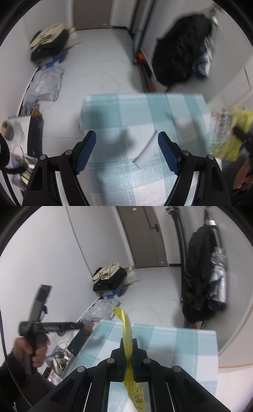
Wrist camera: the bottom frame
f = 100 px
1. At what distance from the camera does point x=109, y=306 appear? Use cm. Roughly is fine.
approx. 105 cm
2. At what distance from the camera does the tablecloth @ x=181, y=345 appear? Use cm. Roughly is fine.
approx. 23 cm
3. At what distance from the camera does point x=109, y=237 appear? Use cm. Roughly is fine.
approx. 137 cm
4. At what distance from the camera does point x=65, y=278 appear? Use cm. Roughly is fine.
approx. 84 cm
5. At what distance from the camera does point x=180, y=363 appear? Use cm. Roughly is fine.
approx. 19 cm
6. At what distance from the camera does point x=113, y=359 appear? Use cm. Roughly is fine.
approx. 8 cm
